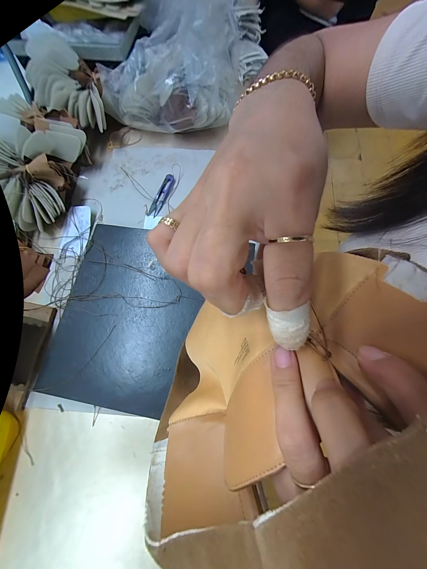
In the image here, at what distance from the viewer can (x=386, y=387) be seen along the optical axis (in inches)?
3.78

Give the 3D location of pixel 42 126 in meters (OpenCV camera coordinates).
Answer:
(-0.325, -0.301, 0.417)

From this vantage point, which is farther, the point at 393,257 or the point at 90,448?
the point at 90,448

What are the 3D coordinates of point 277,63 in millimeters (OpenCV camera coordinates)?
(62, -216, 214)

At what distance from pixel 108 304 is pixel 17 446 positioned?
249 millimetres

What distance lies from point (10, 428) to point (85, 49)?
704 mm

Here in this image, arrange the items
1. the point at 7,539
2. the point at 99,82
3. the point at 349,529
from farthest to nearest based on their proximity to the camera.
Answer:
the point at 99,82 → the point at 7,539 → the point at 349,529

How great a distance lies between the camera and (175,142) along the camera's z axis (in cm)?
50.5

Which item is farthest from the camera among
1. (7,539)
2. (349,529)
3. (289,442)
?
(7,539)

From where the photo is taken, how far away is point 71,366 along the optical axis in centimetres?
34.2

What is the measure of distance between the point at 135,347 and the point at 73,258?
0.721 ft

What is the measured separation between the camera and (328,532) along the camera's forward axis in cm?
6.5

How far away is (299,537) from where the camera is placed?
0.067 metres

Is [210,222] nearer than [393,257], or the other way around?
[210,222]

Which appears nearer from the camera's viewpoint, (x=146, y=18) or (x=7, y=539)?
(x=7, y=539)

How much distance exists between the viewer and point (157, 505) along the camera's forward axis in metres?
0.139

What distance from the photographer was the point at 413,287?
0.315 feet

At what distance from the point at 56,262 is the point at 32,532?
0.408m

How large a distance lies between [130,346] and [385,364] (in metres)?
0.336

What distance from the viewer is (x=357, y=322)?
11.8 centimetres

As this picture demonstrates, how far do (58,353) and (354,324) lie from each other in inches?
15.92

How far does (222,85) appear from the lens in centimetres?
47.0

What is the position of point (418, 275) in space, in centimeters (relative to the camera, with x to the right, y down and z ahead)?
(8.8, -0.4, 9.4)
